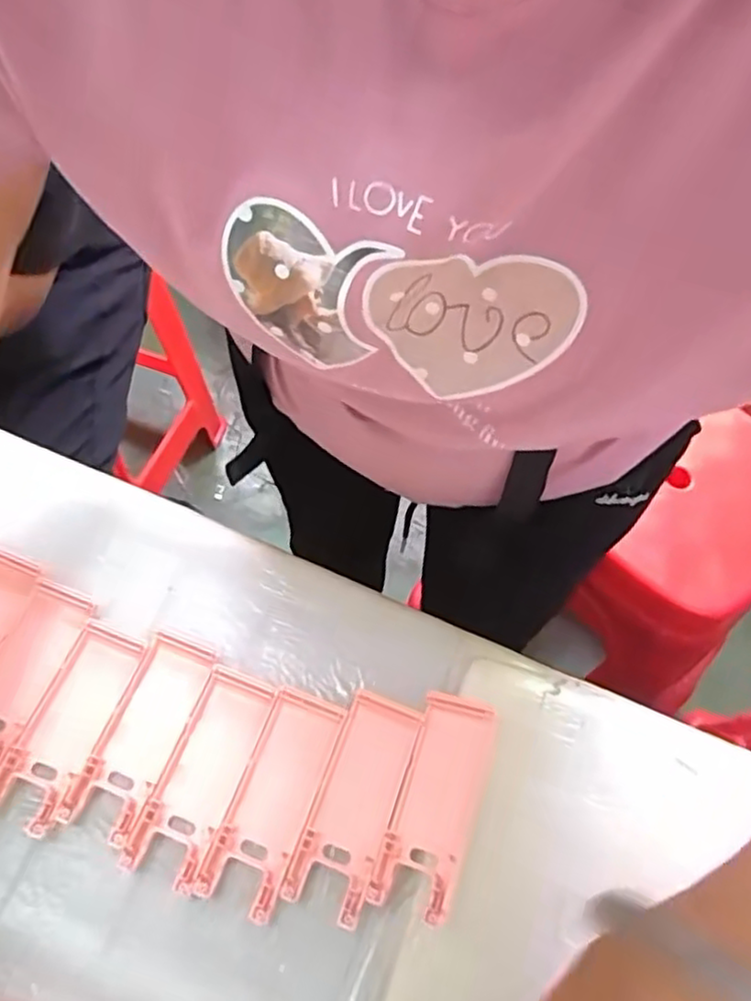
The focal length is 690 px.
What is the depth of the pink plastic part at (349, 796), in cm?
35.4
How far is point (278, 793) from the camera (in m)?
0.351
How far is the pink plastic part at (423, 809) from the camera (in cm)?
34.8
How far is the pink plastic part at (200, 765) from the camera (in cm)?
35.9
